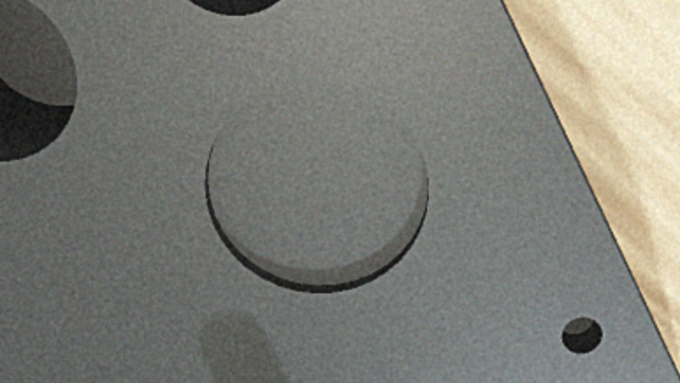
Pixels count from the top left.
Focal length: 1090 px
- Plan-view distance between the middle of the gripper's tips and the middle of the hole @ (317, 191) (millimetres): 18
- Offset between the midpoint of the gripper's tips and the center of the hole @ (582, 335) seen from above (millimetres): 33
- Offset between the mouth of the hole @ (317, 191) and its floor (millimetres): 4
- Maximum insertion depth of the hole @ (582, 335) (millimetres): 8
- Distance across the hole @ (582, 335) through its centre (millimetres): 7
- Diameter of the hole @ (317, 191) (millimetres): 36
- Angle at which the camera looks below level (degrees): 71
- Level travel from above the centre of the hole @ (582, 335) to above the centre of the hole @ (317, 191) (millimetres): 51
